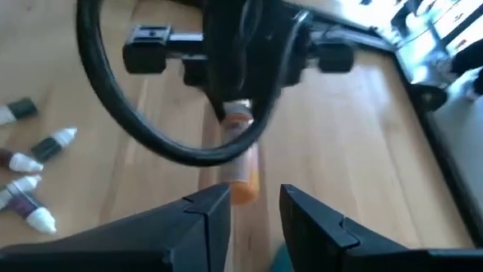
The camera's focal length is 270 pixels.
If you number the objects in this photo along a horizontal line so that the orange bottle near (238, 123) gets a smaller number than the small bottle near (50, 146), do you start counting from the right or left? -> Right.
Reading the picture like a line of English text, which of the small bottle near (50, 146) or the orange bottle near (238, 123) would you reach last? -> The orange bottle.
